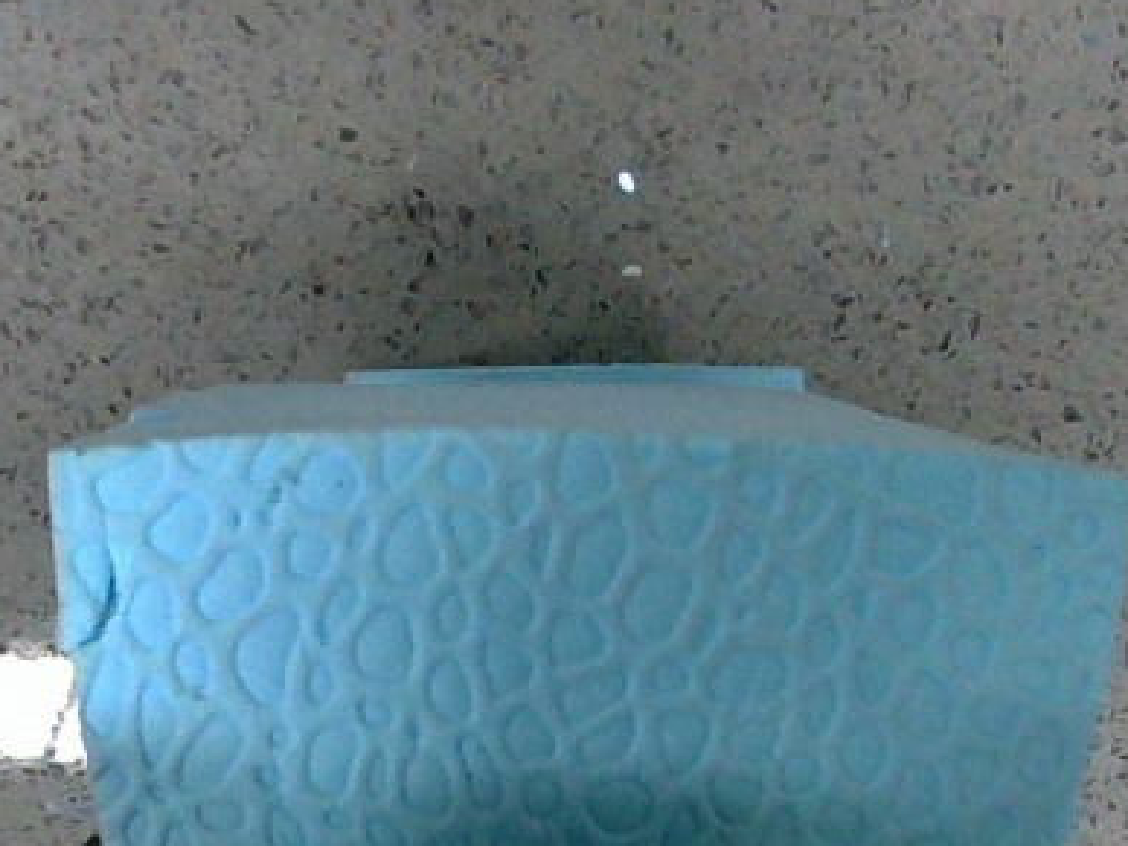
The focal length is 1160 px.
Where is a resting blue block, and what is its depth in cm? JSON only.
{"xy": [591, 748], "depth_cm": 6.6}
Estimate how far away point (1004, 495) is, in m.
0.064
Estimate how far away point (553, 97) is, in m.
0.201
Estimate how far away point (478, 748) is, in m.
0.066
